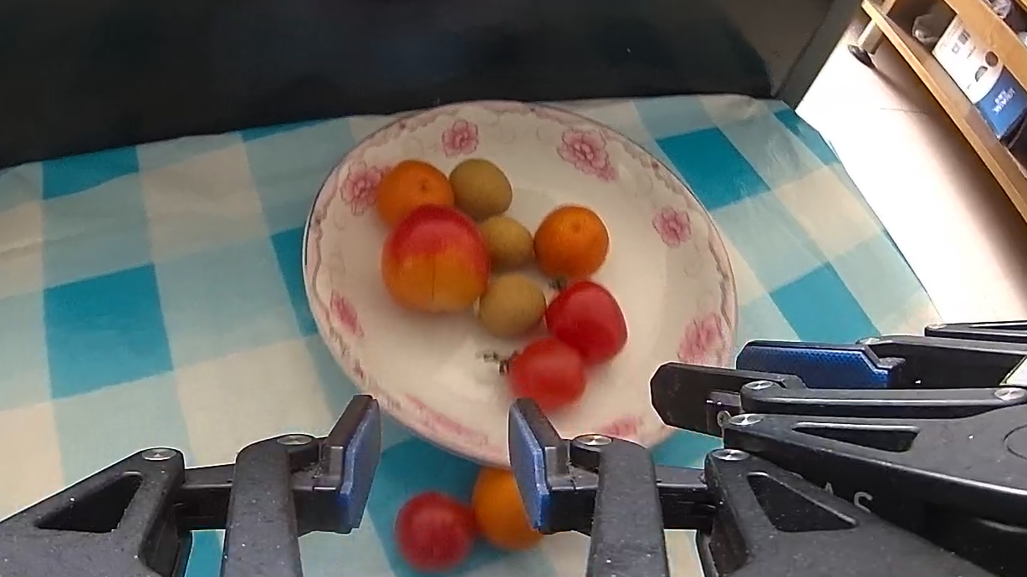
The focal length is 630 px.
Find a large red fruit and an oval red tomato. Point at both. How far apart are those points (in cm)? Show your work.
Large red fruit: at (433, 259), depth ≈ 23.1 cm
Oval red tomato: at (582, 316), depth ≈ 23.9 cm
Gap across the image ≈ 6.1 cm
Depth gap = 23.9 − 23.1 = 0.8 cm
Total distance = √(gap across the image² + depth gap²) = √(6.1² + 0.8²) = 6.2 cm
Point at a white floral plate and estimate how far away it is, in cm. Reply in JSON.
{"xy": [670, 278], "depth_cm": 27.4}
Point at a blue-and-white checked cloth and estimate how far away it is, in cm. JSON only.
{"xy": [53, 320], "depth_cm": 23.2}
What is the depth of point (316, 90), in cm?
30.0
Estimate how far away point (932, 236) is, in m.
0.790
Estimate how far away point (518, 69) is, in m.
0.323
